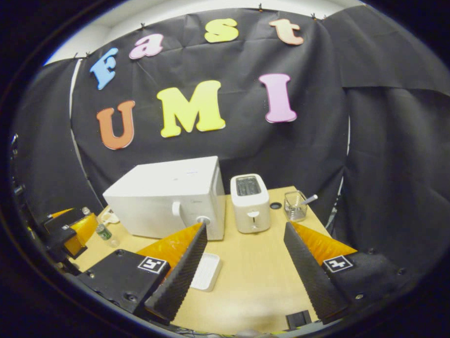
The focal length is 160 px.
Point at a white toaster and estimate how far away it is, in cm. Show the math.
Location: (249, 192)
Endpoints: (233, 206), (269, 199)
Apparent size = √((269 − 233)² + (206 − 199)²) = 37 px
Real size ≈ 11.9 cm
Distance = focal length × real size ÷ apparent size = 160 × 11.9 ÷ 37 = 51.5 cm
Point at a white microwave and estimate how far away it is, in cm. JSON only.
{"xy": [166, 196], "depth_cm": 39.8}
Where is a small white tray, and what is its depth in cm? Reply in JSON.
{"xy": [204, 280], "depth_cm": 32.3}
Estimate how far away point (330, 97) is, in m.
0.723
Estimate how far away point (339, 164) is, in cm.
88.1
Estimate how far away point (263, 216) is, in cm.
50.6
